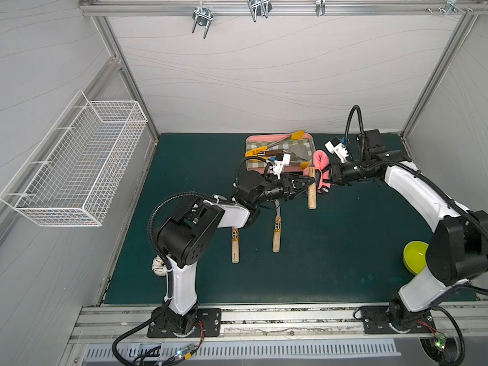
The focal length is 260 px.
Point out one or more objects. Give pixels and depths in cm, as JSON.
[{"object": "white wire basket", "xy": [73, 172], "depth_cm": 69.9}, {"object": "white vent strip", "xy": [391, 348], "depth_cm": 71.7}]
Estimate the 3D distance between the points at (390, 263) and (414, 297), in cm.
24.8
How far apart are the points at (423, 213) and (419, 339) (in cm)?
44.6
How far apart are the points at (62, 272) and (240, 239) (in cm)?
49.2
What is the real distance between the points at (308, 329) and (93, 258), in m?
0.685
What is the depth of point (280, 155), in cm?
82.5
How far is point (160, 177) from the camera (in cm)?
109.0
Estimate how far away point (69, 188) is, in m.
0.670
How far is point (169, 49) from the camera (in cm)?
94.7
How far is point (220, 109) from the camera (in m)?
1.150
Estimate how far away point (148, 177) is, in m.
1.089
